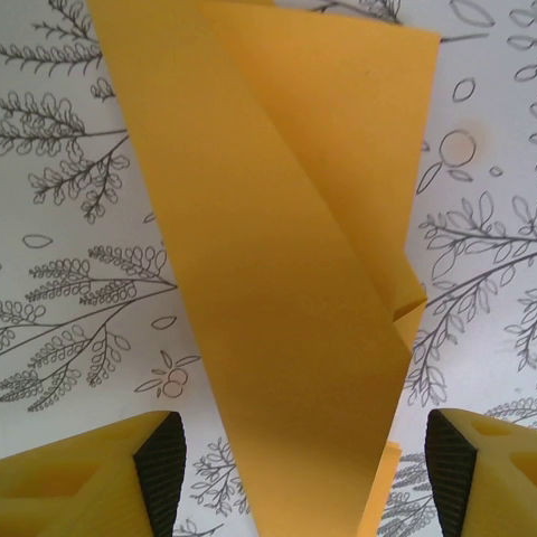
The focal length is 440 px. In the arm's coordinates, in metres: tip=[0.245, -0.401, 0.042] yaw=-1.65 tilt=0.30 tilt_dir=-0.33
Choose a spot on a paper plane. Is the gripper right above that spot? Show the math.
Paper plane: pixel (283, 281)
Spot straight below the gripper: (302, 408)
Offset right in the image ≈ -0.004 m
Offset up in the image ≈ 0.032 m
Image right, in the arm's axes = (cos(yaw), sin(yaw)) = (cos(-1.65), sin(-1.65)) = (-0.079, -0.997)
Image up, in the arm's axes = (-sin(yaw), cos(yaw)) = (0.997, -0.079)
Move = offset right × image right + offset up × image up = -0.004 × (-0.079, -0.997) + 0.032 × (0.997, -0.079) = (0.032, 0.001) m
Goal = tip + move = (0.245, -0.401) + (0.032, 0.001) = (0.277, -0.400) m
Length of the move = √(0.032² + 0.001²) = 0.032 m
Lined up (within 0.02 m)? 0.032 ≥ 0.02, so no
